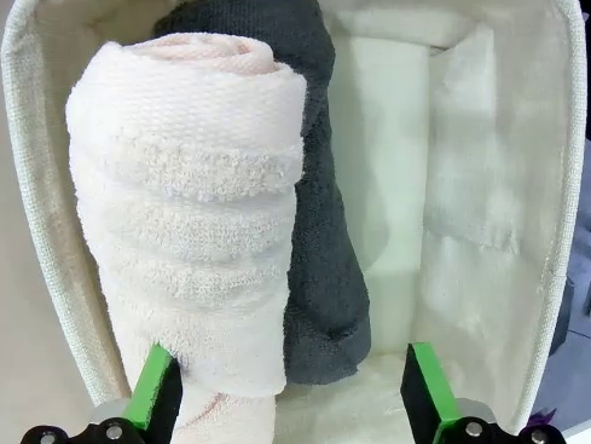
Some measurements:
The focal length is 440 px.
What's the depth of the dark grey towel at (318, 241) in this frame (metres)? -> approx. 0.197 m
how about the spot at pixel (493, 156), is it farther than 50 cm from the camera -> no
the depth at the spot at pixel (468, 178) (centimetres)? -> approx. 24.6 cm
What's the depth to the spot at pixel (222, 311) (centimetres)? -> approx. 12.7 cm
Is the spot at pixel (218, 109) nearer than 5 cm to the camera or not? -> no
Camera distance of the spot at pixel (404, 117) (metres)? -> approx. 0.266 m
